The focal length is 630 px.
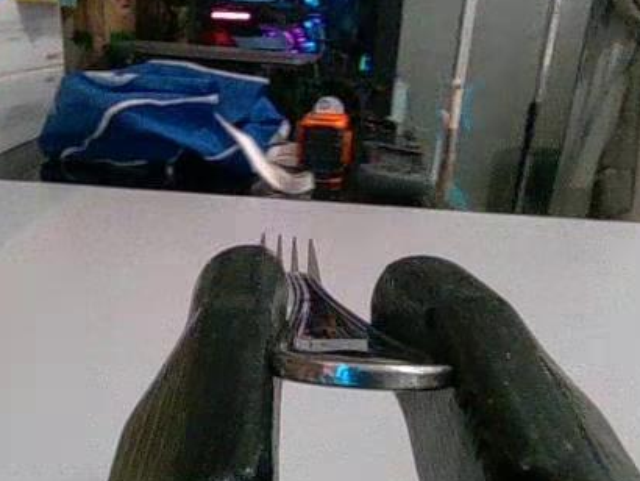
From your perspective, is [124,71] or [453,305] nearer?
[453,305]

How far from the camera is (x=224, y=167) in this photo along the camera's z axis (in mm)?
817

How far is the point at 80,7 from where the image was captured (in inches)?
42.37

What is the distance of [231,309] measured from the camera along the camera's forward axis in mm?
78

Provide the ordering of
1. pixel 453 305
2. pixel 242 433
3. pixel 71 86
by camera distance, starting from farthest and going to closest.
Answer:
1. pixel 71 86
2. pixel 453 305
3. pixel 242 433

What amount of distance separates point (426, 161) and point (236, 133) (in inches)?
10.37

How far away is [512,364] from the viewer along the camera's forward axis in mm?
71

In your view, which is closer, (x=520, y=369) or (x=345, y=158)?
(x=520, y=369)

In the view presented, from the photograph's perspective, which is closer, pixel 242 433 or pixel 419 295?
pixel 242 433

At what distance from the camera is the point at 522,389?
0.067 meters

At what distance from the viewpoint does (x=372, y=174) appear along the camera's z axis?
808 millimetres

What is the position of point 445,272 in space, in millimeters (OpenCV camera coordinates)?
(18, 5, 92)

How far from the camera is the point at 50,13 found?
964mm

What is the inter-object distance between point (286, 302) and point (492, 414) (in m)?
0.036

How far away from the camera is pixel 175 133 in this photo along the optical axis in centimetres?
78.4

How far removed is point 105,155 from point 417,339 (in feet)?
2.632

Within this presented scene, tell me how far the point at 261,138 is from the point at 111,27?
0.437m

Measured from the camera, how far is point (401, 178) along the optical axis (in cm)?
80.5

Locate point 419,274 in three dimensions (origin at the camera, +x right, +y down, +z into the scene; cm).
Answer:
(1.4, 0.5, 9.3)

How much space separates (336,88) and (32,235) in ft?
2.116

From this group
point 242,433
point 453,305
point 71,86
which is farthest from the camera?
point 71,86

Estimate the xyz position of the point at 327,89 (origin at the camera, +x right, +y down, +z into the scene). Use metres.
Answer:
(0.012, -0.254, 1.072)
